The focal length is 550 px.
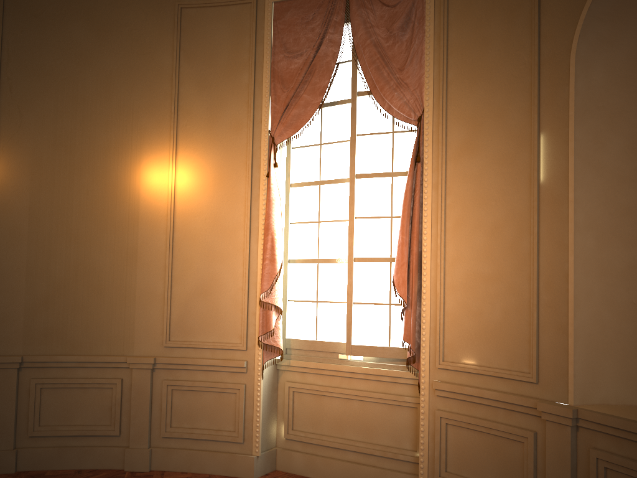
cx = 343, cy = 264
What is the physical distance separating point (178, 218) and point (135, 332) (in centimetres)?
97

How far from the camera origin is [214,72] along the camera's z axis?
14.7 feet

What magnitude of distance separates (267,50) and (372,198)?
1.49 m

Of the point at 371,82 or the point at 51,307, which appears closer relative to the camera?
the point at 371,82

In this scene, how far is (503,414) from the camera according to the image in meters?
3.17

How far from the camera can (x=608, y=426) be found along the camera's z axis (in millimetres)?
2613

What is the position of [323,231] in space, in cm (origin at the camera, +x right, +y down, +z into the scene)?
(-16, -26, 435)

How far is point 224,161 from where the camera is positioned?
442cm

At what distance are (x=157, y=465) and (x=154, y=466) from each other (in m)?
0.03

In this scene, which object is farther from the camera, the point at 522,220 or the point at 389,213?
the point at 389,213

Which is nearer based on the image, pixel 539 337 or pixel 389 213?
pixel 539 337

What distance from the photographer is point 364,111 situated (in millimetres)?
4113

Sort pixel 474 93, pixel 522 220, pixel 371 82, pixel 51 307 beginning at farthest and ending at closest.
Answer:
pixel 51 307 → pixel 371 82 → pixel 474 93 → pixel 522 220

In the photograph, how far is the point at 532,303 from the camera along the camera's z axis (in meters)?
3.03

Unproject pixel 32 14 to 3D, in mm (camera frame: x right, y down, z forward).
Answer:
(-2508, -2008, 4436)

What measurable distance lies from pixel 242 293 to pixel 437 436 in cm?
184

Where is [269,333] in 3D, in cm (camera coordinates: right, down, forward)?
(-56, 52, 416)

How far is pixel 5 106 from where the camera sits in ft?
14.3

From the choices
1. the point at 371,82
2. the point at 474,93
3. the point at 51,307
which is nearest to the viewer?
the point at 474,93

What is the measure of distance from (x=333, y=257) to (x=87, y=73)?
8.29 feet

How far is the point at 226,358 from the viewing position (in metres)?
4.34

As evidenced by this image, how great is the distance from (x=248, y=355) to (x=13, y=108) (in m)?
2.70

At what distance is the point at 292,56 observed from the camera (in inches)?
166
